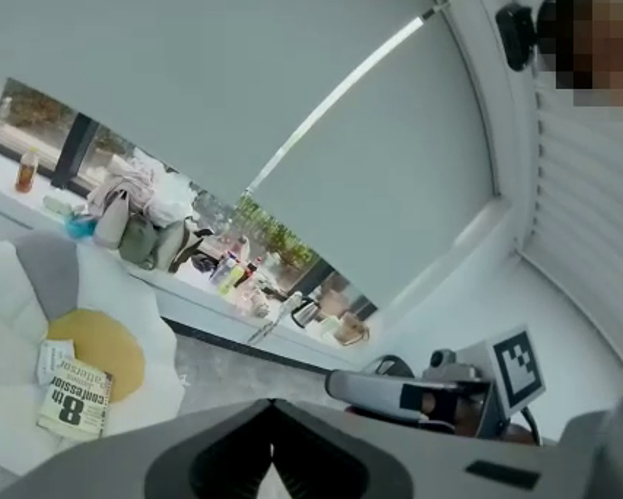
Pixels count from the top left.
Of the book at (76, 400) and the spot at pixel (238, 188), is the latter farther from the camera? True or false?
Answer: True.
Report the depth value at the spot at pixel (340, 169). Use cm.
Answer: 123.4
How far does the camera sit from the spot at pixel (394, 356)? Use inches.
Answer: 94.7
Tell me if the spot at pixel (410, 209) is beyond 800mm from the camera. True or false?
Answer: True.
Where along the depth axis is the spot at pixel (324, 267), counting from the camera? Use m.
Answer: 1.658
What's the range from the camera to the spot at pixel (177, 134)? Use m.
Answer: 0.818
